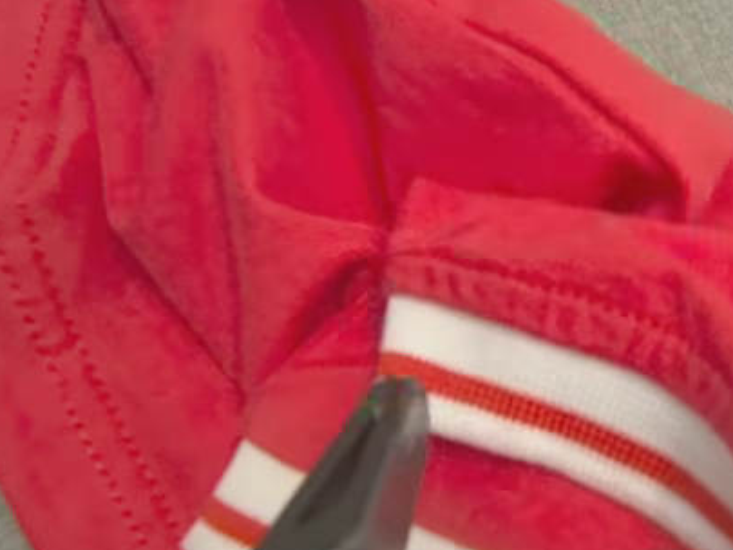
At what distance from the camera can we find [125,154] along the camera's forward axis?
0.523ft

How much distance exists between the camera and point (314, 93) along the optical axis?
0.486 ft

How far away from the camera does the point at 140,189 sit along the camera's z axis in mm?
153

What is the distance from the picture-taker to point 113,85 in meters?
0.165

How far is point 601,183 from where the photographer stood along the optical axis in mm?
129

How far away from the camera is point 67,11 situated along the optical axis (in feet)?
0.564

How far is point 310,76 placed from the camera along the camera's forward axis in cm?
14.8

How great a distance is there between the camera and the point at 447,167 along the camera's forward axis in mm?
140
